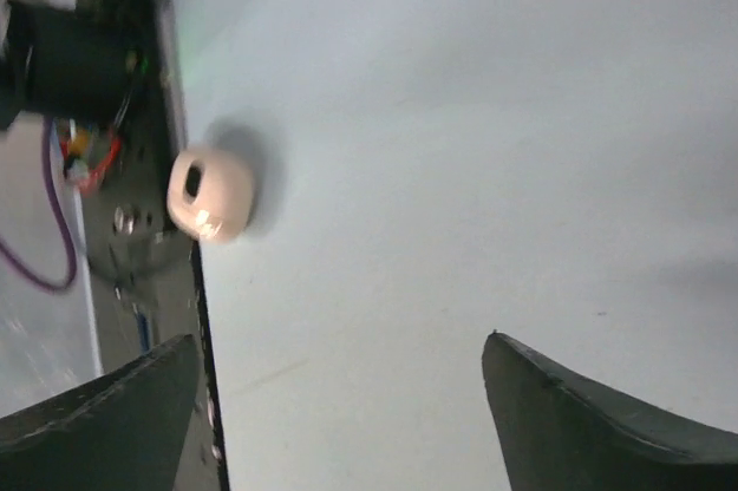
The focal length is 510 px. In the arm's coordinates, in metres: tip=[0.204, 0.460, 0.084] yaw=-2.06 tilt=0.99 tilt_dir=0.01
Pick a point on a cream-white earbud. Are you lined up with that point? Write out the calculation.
Cream-white earbud: pixel (210, 188)
Spot straight below the gripper: (442, 318)
Error right in the image ≈ -0.114 m
Error up in the image ≈ 0.058 m
Image right, in the arm's axes = (cos(yaw), sin(yaw)) = (cos(-2.06), sin(-2.06)) = (-0.470, -0.883)
Image up, in the arm's axes = (-sin(yaw), cos(yaw)) = (0.883, -0.470)
Move = error right · image right + error up · image up = -0.114 · (-0.470, -0.883) + 0.058 · (0.883, -0.470) = (0.105, 0.073) m
Target = tip + move = (0.204, 0.460) + (0.105, 0.073) = (0.309, 0.533) m
Length of the move = √(0.105² + 0.073²) = 0.128 m
Lined up (within 0.02 m)? 0.128 ≥ 0.02, so no
